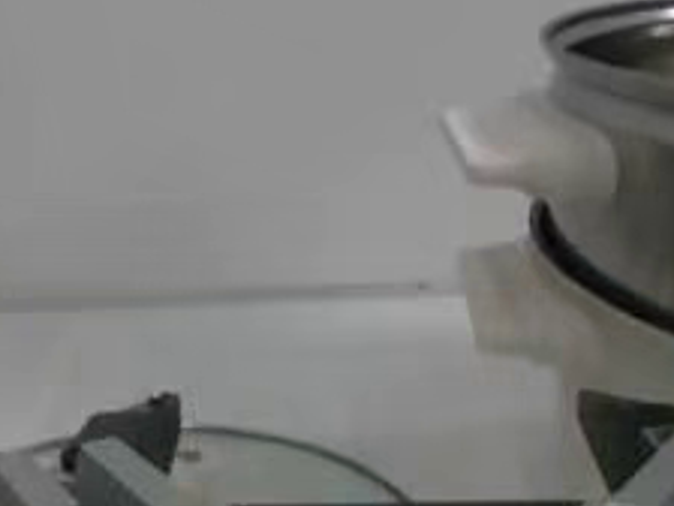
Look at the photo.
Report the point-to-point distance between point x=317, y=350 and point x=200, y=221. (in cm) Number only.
13.6

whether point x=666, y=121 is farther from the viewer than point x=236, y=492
No.

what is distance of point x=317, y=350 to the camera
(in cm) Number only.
62.1

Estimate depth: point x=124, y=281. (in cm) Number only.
70.5

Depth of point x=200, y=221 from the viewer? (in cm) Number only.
69.1

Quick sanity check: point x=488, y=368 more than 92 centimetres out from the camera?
No.

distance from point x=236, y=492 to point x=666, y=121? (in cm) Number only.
29.0

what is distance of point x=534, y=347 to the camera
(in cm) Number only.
32.9

